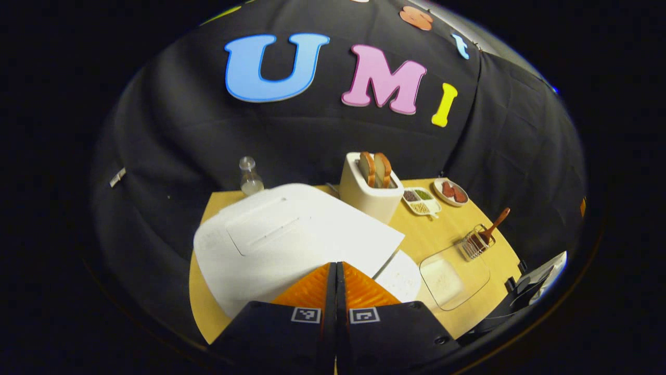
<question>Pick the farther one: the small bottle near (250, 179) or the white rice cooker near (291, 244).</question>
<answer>The small bottle, I'd say.</answer>
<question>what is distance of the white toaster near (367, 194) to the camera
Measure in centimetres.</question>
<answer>The camera is 37.5cm from the white toaster near (367, 194).</answer>
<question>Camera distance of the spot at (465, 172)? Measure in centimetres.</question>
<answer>Estimated at 81.1cm.</answer>
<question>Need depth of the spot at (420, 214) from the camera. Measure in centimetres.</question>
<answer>It's about 53.5cm away.</answer>
